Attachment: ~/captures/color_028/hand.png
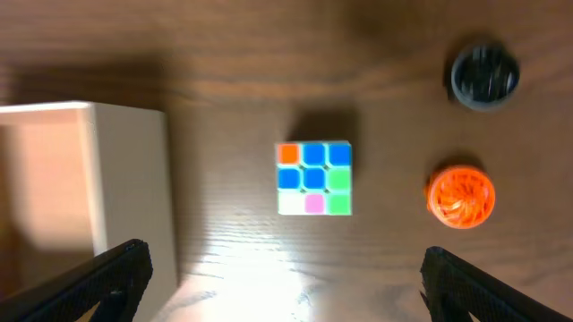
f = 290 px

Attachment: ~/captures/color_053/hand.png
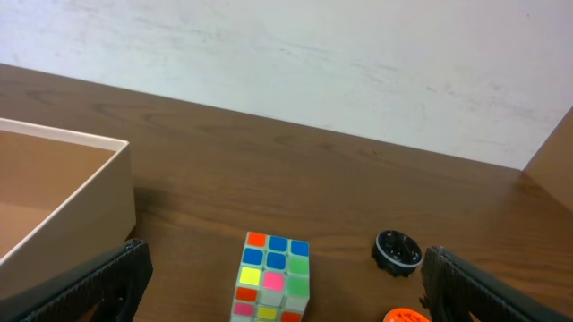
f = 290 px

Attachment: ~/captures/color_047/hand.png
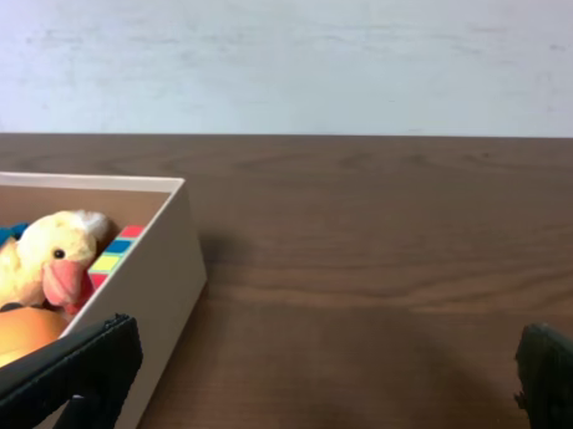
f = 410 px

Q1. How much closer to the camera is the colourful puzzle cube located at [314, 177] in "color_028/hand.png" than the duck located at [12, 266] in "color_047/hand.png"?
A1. 0.050 m

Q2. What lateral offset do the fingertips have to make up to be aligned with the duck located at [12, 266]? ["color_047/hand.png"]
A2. left 0.213 m

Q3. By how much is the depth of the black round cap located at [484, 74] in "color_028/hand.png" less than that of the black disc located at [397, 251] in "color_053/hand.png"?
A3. 0.085 m

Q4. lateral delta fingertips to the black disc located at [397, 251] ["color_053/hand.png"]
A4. right 0.125 m

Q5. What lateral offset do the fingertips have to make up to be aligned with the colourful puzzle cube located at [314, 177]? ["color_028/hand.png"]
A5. right 0.023 m

